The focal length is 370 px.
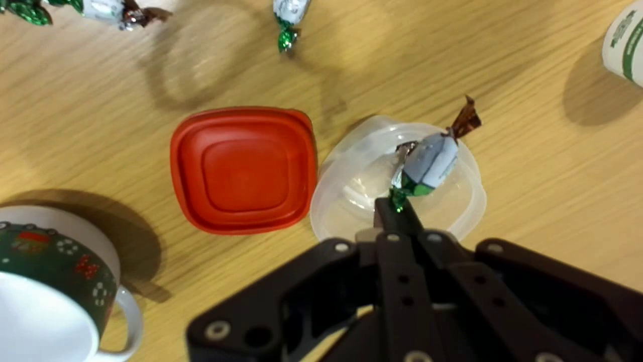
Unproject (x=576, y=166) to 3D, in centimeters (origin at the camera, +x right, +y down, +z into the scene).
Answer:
(25.3, -1.7, 37.1)

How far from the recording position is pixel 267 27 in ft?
0.823

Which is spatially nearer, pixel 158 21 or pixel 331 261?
pixel 331 261

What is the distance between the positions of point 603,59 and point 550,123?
6.2cm

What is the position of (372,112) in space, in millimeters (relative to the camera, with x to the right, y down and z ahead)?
(39, -57, 299)

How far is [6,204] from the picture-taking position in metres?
0.286

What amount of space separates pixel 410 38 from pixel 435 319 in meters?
0.237

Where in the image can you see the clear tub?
(331, 203)

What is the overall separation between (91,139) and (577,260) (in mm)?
531

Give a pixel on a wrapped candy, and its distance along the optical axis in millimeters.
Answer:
(432,159), 148 millimeters

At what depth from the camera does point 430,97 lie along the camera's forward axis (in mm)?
301

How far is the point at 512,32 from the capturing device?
0.284 metres

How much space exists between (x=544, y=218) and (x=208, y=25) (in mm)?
384

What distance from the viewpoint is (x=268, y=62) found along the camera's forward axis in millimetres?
263

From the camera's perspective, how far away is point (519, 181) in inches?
14.48

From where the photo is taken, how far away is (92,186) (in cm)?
29.0

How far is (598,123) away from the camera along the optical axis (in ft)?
1.138

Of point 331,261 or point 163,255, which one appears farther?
point 163,255

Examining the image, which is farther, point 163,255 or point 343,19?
point 163,255
